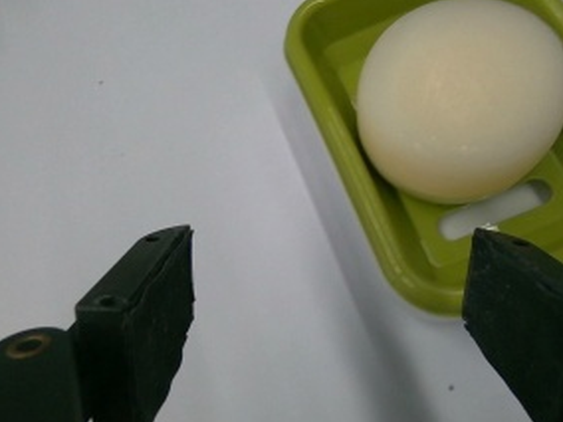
Any idea how wide the round cream soap bar is (millimeters)? Just the number. Answer: 68
